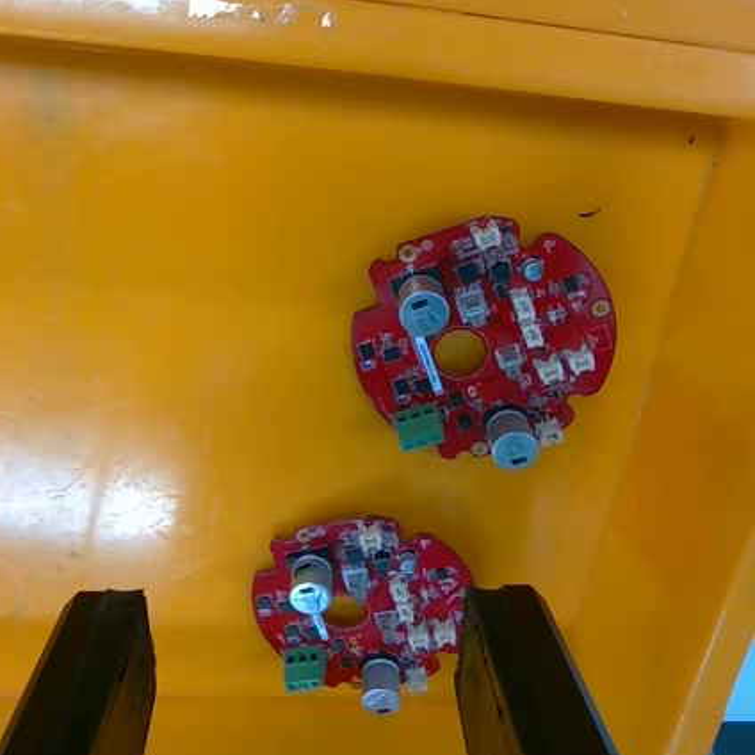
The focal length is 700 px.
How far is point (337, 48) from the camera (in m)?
0.16
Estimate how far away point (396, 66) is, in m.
0.16
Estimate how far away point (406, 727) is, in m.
0.30
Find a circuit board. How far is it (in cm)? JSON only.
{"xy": [545, 323], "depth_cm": 24.1}
